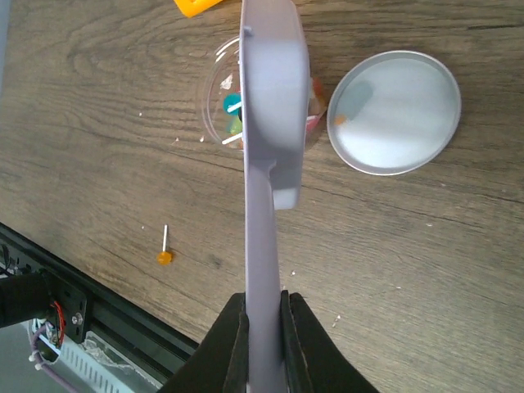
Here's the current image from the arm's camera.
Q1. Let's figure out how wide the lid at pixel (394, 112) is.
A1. The real-world width of the lid at pixel (394, 112) is close to 8.6 centimeters.

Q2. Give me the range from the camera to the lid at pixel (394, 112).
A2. From where the picture was taken, the lid at pixel (394, 112) is about 22.4 centimeters away.

